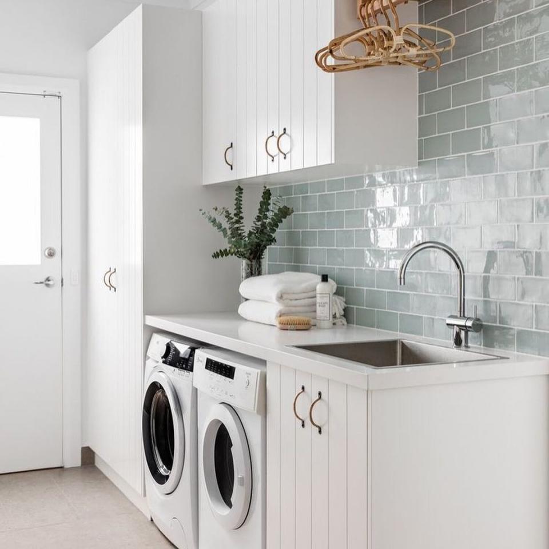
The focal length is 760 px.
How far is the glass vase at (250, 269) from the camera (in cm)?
344.5
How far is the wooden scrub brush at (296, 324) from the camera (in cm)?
280.7
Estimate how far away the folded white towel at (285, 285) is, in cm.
302.5
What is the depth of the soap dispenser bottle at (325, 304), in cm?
290.6
